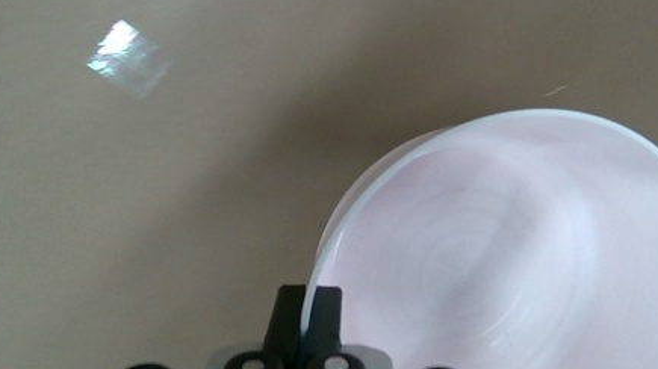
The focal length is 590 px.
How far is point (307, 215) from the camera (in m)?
0.29
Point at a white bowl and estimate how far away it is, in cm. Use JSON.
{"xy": [533, 251], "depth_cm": 20.4}
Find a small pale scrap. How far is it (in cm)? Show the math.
Position in the image: (130, 61)
Edge pixels: (102, 40), (157, 81)
Size in the image = √((157 - 102)² + (81 - 40)²) = 69 px
Physical size ≈ 3.1 cm
Distance = focal length × physical size / size in the image = 590 × 3.1 / 69 = 26.5 cm
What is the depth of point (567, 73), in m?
0.30
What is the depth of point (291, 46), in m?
0.28
